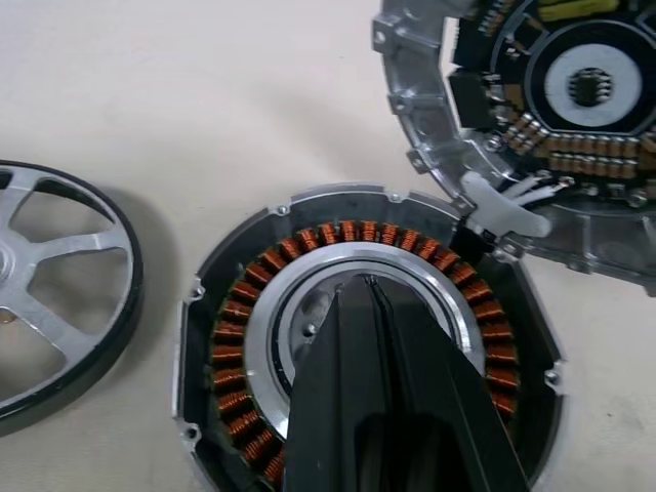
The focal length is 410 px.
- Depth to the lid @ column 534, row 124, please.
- Estimated at 8.9 centimeters.
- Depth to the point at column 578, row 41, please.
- Estimated at 7.4 centimeters.
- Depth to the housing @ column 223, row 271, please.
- Estimated at 11.2 centimeters.
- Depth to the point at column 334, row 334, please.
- Estimated at 7.3 centimeters.
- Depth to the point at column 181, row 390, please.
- Estimated at 9.1 centimeters.
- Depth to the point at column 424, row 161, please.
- Estimated at 11.1 centimeters.
